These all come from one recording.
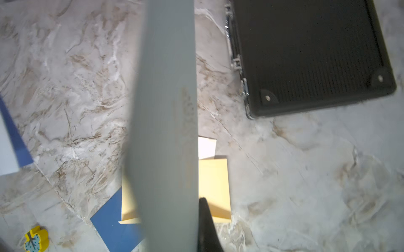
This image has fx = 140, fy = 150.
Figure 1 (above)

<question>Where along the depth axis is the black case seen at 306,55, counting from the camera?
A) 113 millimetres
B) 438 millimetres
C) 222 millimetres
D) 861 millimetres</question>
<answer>C</answer>
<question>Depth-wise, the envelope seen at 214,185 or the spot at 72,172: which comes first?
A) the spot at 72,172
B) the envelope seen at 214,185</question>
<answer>B</answer>
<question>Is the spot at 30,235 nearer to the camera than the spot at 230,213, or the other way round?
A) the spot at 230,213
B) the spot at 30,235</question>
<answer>A</answer>
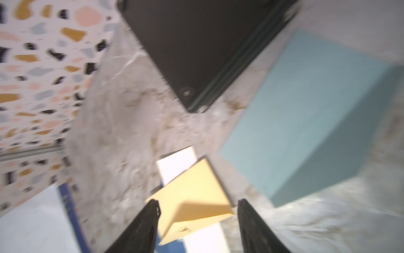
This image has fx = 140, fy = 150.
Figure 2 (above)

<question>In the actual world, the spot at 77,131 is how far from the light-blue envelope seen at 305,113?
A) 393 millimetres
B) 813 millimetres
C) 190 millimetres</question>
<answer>B</answer>
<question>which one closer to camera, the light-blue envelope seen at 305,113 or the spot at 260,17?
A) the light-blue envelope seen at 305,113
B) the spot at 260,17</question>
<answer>B</answer>
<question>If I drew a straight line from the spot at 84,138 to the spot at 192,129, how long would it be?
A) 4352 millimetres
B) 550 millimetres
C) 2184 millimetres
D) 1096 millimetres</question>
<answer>B</answer>
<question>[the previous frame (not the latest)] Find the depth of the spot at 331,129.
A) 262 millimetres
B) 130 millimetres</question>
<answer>A</answer>
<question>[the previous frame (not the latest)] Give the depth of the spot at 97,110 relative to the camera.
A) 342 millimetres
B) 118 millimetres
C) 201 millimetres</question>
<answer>A</answer>
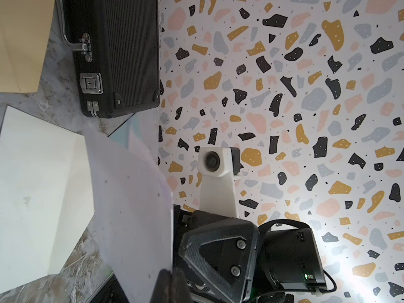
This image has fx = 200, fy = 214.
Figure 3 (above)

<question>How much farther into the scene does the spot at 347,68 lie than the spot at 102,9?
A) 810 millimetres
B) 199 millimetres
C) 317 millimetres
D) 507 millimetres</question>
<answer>C</answer>
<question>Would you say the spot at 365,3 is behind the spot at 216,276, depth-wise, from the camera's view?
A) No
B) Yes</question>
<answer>B</answer>
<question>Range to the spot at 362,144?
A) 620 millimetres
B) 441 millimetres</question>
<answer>A</answer>
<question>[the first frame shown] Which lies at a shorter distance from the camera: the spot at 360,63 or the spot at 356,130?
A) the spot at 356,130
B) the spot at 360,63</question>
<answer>B</answer>
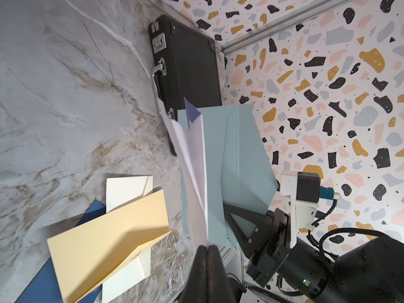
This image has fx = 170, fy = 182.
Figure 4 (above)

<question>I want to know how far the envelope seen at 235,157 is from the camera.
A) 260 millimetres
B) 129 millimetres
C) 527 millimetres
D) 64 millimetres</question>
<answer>A</answer>
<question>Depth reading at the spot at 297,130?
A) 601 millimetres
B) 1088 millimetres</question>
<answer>A</answer>
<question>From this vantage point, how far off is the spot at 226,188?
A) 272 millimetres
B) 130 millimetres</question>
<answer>A</answer>
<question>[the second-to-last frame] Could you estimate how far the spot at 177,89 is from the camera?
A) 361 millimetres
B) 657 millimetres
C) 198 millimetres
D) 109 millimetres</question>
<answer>B</answer>
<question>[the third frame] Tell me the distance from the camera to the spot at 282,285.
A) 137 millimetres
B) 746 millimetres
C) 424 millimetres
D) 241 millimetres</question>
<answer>D</answer>
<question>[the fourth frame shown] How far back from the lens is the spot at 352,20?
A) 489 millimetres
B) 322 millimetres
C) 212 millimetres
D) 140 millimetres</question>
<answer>A</answer>
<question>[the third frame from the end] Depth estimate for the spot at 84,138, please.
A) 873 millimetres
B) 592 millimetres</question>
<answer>B</answer>
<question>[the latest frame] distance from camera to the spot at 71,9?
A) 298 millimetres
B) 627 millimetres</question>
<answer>A</answer>
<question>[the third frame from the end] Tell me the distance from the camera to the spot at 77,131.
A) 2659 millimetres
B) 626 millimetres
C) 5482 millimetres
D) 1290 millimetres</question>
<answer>B</answer>
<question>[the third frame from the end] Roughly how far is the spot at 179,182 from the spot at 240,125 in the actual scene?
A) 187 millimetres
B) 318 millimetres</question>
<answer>A</answer>
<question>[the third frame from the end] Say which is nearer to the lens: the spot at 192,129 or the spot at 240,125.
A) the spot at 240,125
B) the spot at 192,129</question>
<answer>A</answer>
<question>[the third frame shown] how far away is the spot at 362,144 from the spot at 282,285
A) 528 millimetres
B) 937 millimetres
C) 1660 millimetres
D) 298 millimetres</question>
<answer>A</answer>
